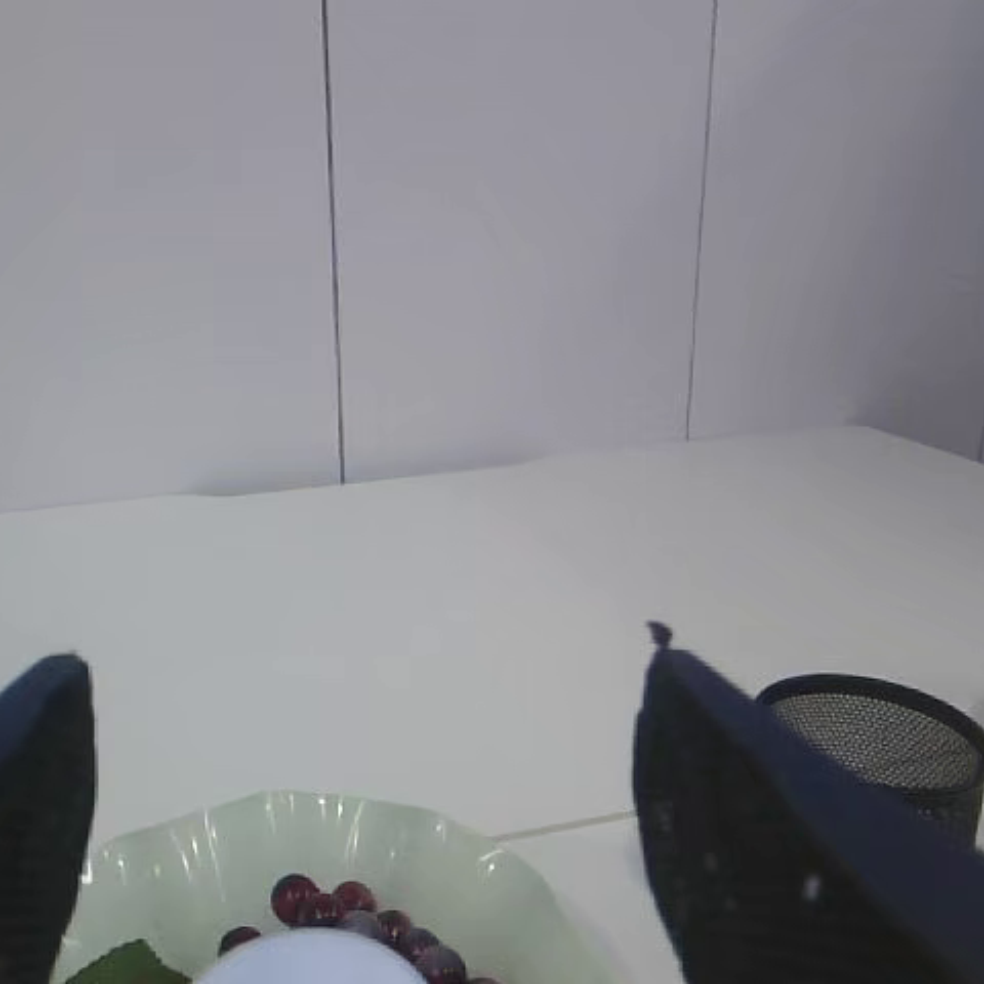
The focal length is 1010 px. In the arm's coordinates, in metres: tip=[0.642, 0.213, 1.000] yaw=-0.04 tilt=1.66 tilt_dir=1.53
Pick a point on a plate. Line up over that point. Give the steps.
Plate: pixel (173, 882)
Where the gripper would land: below the image
Error right in the image ≈ -0.074 m
Error up in the image ≈ 0.239 m
Image right, in the arm's axes = (cos(yaw), sin(yaw)) = (cos(-0.04), sin(-0.04)) = (0.999, -0.040)
Image up, in the arm's axes = (-sin(yaw), cos(yaw)) = (0.040, 0.999)
Move = error right × image right + error up × image up = -0.074 × (0.999, -0.040) + 0.239 × (0.040, 0.999) = (-0.064, 0.242) m
New position = tip + move = (0.642, 0.213) + (-0.064, 0.242) = (0.578, 0.455) m
Distance to move = √((-0.064)² + 0.242²) = 0.250 m
Lined up already (within 0.02 m)? 0.250 ≥ 0.02, so no
